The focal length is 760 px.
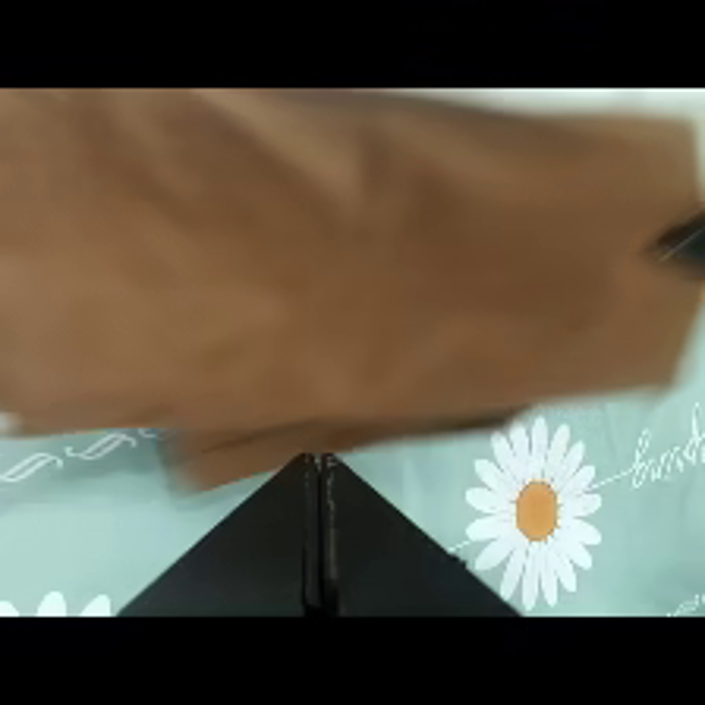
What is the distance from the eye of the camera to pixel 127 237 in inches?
13.81

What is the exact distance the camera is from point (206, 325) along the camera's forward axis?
0.365 meters

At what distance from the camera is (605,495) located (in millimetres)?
509

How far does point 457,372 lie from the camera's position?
0.439 metres

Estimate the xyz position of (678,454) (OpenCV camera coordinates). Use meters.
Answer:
(0.254, 0.066, 0.549)

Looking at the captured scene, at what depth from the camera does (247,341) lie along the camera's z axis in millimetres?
376

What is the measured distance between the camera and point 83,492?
34.0cm

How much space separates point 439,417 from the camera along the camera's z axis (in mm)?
441

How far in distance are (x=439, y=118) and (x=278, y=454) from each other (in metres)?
0.217

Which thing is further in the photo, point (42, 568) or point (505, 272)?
point (505, 272)

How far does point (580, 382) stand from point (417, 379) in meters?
0.134

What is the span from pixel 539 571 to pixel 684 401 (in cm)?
18.4

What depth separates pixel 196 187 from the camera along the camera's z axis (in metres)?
0.366

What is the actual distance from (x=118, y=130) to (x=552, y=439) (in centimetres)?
31.9

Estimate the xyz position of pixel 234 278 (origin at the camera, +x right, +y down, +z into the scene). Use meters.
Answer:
(-0.046, -0.042, 0.372)

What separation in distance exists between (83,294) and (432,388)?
19.8 cm

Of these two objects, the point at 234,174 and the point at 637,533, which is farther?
the point at 637,533

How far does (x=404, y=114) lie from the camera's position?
0.427m

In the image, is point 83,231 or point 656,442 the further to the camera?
point 656,442

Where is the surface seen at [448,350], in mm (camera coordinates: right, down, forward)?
(69, -8, 434)

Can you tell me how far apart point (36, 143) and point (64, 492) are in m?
0.156
